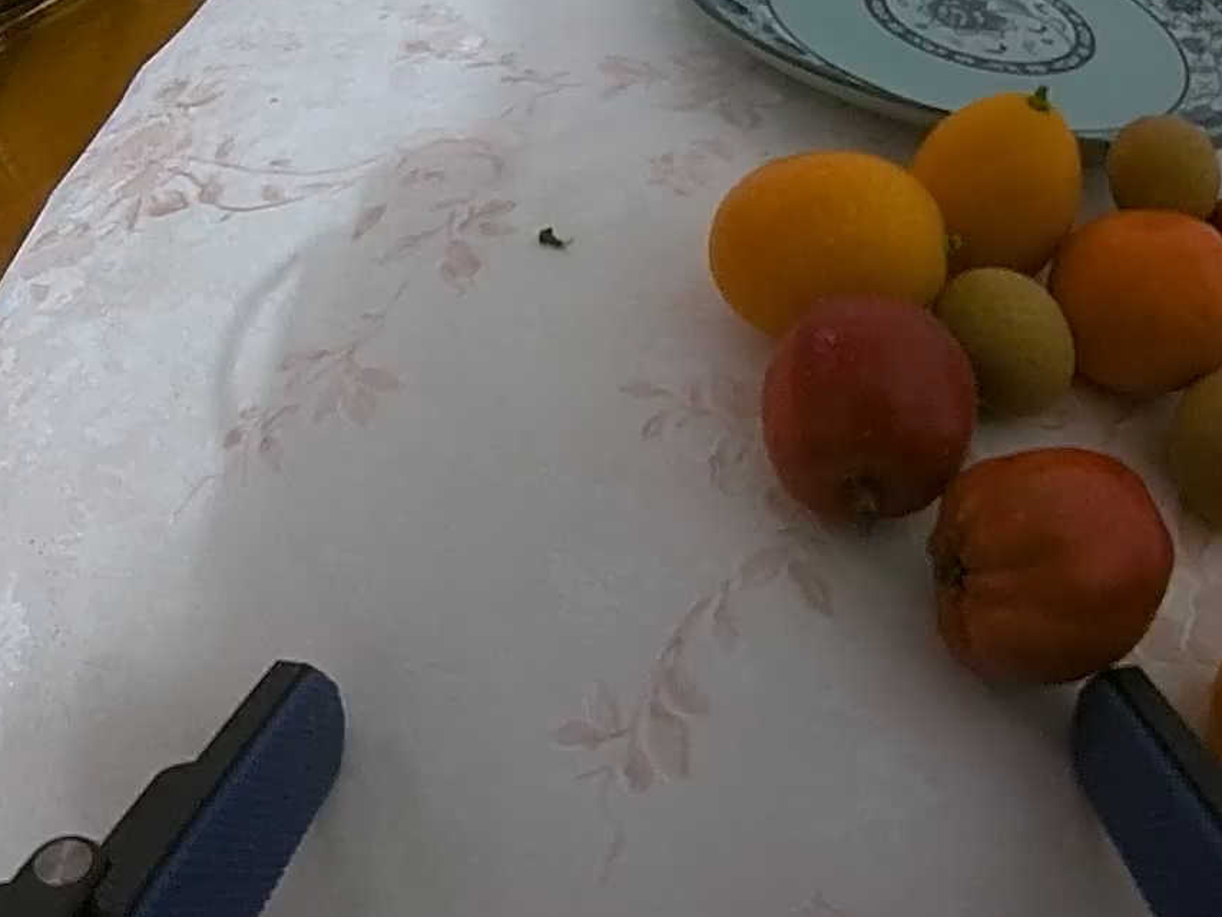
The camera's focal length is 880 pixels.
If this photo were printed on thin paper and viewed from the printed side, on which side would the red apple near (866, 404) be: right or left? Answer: right
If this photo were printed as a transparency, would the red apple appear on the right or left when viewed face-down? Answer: left
